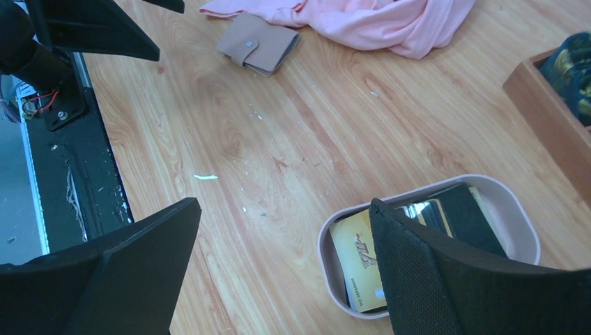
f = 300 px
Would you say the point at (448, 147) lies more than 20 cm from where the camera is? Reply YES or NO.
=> YES.
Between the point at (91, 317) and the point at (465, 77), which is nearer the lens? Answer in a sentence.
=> The point at (91, 317) is nearer the lens.
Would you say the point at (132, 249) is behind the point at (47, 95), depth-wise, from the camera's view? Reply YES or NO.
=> NO.
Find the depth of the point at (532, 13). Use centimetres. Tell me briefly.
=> Looks like 37.7 cm.
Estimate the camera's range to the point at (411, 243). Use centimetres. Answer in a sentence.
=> It's roughly 9.5 cm from the lens.
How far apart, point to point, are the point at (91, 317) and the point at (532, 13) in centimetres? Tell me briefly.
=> About 51.9 cm.
